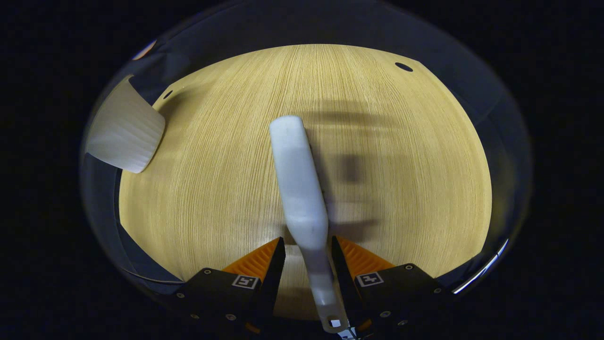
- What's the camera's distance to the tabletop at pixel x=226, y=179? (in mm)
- 174 mm
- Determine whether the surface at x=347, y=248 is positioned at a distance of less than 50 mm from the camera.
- no
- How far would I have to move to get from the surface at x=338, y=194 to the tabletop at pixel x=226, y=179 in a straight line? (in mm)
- 137 mm
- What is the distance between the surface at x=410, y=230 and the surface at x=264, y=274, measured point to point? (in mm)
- 167 mm
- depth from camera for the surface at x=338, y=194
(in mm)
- 159 mm
